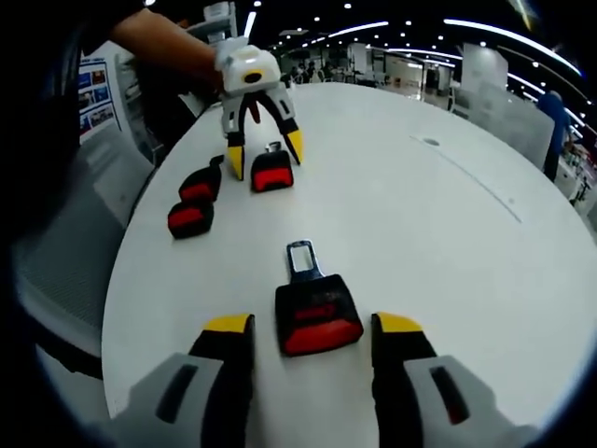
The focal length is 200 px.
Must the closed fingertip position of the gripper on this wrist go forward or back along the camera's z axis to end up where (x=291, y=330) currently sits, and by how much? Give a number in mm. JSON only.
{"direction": "back", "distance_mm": 30}

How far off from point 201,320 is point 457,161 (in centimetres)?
44.5

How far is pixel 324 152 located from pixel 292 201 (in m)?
0.131

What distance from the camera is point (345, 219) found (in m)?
0.194

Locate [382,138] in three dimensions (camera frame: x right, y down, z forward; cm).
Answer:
(15.3, -17.7, 33.7)

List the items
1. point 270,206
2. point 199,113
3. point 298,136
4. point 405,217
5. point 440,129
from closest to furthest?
point 405,217 < point 270,206 < point 298,136 < point 440,129 < point 199,113

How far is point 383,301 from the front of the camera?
0.433 feet

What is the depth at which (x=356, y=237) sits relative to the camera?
177mm

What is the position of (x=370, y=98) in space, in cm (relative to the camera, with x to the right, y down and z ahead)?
(28.4, -56.2, 68.1)

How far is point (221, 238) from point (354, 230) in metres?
0.133

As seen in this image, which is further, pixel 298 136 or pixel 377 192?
pixel 298 136

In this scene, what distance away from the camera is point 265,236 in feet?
0.614

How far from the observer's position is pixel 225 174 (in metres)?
0.286

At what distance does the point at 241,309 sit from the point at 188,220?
109 millimetres

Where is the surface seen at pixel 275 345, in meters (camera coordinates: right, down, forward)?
(-0.020, 0.080, 0.118)

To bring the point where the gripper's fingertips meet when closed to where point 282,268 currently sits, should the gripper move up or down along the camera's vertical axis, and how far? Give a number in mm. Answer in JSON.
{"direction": "up", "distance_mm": 29}

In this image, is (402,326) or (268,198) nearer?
(402,326)

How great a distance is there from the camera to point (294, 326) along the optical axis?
9.7cm

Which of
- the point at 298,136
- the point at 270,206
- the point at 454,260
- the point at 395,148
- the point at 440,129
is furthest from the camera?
the point at 440,129

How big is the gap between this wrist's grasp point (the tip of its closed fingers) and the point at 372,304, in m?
0.047

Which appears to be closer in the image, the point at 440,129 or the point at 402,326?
the point at 402,326

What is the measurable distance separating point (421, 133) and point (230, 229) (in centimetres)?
44.9

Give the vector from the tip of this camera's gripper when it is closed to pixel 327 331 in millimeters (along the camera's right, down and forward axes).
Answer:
(8, -7, -30)

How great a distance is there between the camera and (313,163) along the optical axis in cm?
27.7

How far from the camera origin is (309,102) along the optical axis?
0.632 m

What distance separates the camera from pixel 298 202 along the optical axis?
0.219 metres

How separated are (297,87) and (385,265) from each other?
1408 mm
